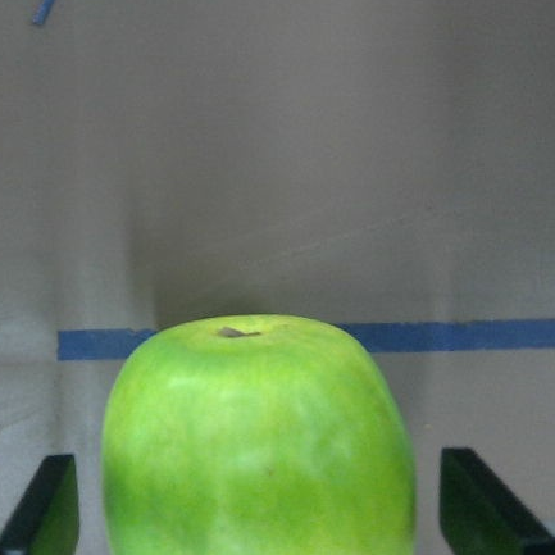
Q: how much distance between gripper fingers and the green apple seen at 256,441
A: 2.8 cm.
